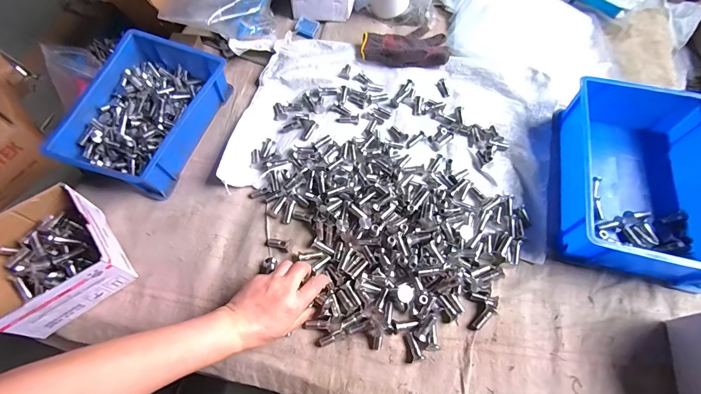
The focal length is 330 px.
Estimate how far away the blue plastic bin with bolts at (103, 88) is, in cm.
54.2
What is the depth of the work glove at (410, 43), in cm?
66.6
